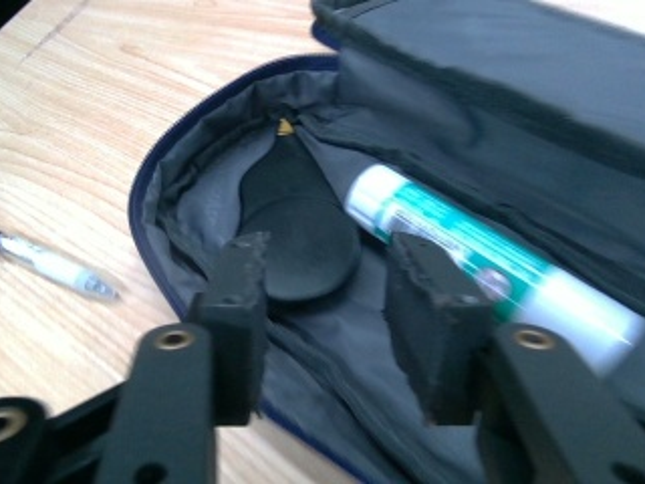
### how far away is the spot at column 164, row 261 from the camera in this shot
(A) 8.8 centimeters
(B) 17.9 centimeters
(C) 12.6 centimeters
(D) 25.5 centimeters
B

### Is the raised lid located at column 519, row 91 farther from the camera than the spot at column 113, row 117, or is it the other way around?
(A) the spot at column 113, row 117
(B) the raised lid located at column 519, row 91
A

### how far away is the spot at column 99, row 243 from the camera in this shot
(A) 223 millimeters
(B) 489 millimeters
A

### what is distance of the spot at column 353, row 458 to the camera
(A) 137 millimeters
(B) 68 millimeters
A

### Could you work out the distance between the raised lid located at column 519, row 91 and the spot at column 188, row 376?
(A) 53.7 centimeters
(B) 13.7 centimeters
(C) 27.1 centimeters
B

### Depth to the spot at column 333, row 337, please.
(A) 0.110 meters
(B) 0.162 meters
B

